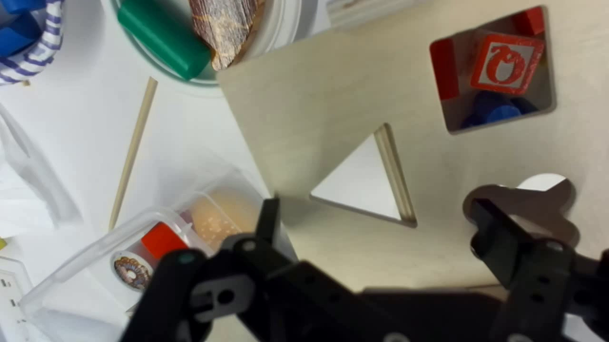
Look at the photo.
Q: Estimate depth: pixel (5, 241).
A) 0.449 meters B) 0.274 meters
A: A)
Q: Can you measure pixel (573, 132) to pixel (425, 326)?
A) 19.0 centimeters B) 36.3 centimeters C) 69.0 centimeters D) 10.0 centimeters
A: D)
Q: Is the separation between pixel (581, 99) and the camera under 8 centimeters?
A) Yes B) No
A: B)
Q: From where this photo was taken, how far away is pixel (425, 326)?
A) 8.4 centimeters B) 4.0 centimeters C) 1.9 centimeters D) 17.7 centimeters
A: A)
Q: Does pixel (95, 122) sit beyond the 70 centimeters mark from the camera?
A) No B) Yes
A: A)
